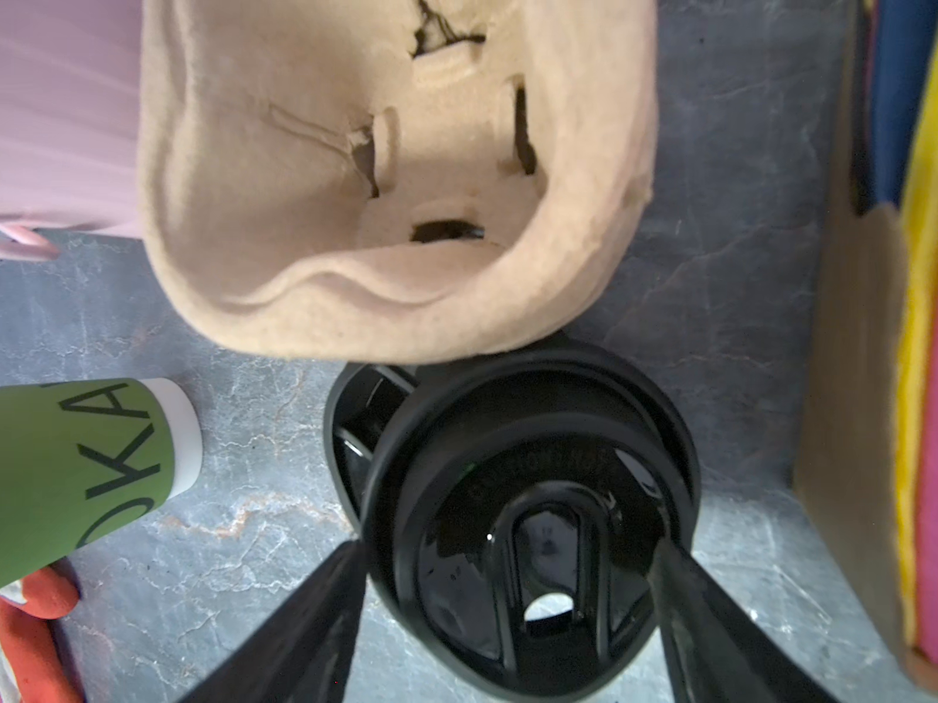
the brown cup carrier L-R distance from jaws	3.0 cm to the left
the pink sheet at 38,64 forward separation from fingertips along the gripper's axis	4.1 cm
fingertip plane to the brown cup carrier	5.4 cm
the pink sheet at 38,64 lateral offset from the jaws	10.6 cm to the left
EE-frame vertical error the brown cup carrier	8.1 cm up
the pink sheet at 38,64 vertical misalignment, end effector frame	10.0 cm up
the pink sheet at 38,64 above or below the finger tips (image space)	above
